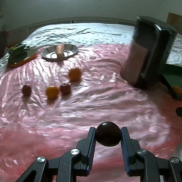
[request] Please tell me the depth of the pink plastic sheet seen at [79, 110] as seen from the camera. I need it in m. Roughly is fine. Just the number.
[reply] 0.25
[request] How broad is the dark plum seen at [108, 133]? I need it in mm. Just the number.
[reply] 25
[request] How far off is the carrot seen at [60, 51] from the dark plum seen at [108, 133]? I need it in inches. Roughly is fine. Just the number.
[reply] 17
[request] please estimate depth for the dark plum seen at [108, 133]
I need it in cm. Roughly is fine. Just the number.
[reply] 10
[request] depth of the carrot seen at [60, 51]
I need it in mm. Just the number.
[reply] 416
